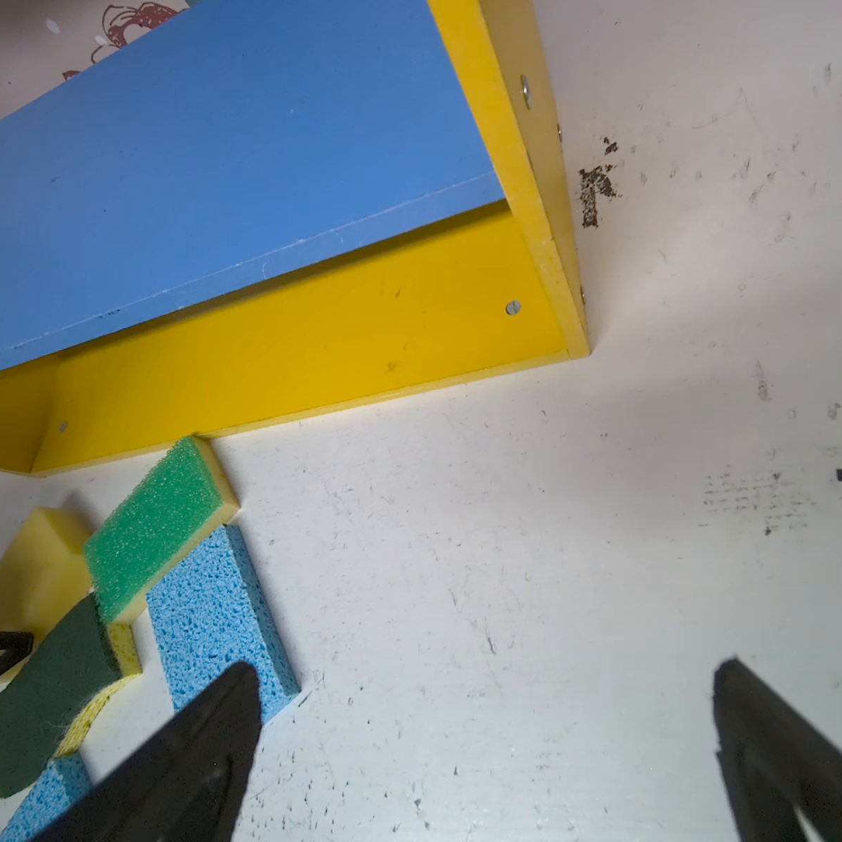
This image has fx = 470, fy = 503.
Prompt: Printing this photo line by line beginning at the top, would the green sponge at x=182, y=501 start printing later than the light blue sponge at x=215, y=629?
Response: no

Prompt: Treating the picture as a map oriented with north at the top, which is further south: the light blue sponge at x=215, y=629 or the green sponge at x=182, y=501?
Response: the light blue sponge

